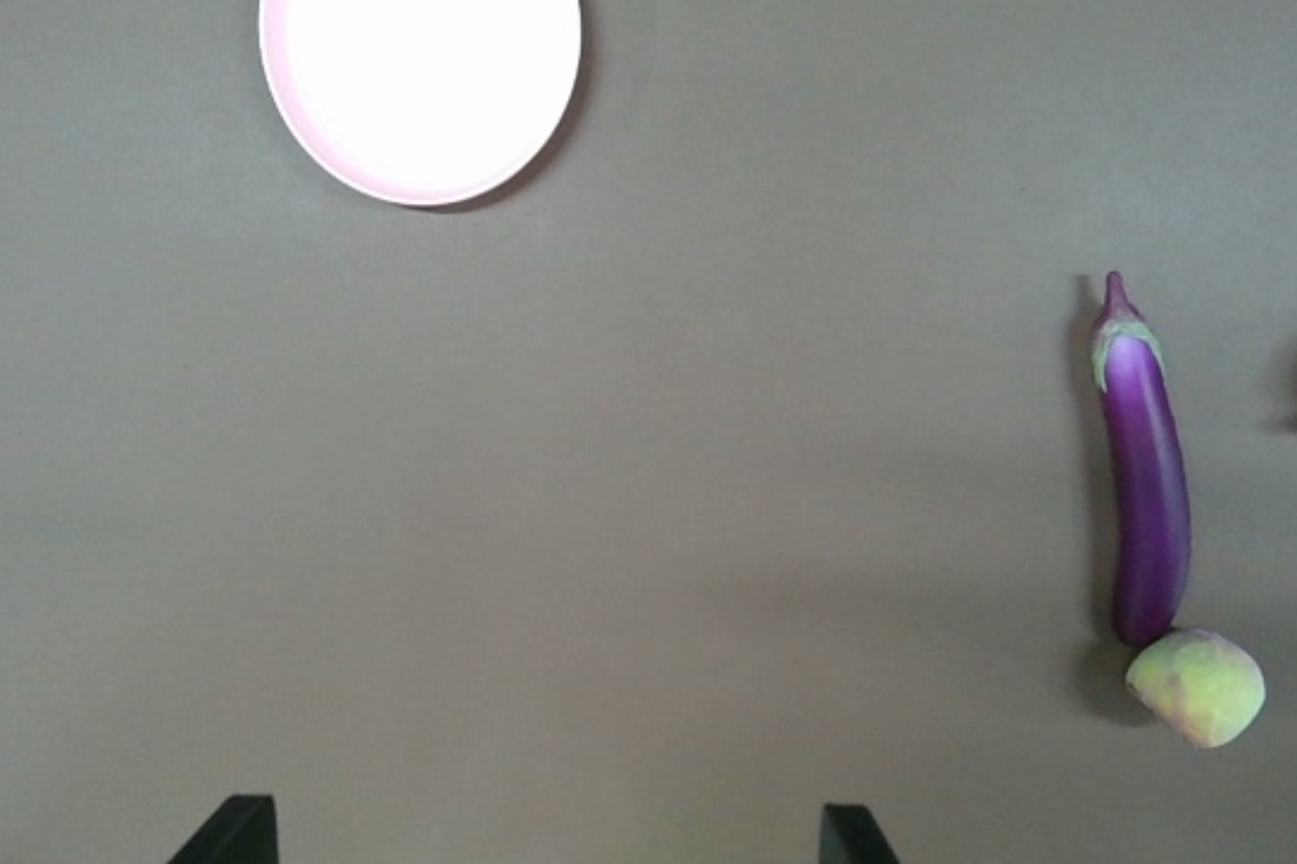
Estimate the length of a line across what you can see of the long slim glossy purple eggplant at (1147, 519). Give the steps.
Actual size: about 22.3 cm
Opposite edges: (1130, 302), (1157, 638)
Size in pixels = sqrt((1157 - 1130)^2 + (638 - 302)^2) = 337 px
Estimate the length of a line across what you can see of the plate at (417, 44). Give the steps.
Actual size: about 19.2 cm
Opposite edges: (265, 65), (577, 65)
Size in pixels = 577 - 265 = 312 px
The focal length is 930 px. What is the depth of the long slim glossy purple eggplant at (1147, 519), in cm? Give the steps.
Depth = focal length * actual size / size in pixels = 930 * 22.3 / 337 = 61.5 cm
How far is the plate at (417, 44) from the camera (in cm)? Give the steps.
Depth = focal length * actual size / size in pixels = 930 * 19.2 / 312 = 57.2 cm
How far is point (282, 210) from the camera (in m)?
0.607
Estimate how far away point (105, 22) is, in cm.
58.5
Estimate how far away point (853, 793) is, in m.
0.678
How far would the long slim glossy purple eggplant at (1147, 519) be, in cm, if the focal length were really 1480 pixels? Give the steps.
Depth = focal length * actual size / size in pixels = 1480 * 22.3 / 337 = 97.9 cm
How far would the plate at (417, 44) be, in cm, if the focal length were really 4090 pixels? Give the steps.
Depth = focal length * actual size / size in pixels = 4090 * 19.2 / 312 = 251.7 cm
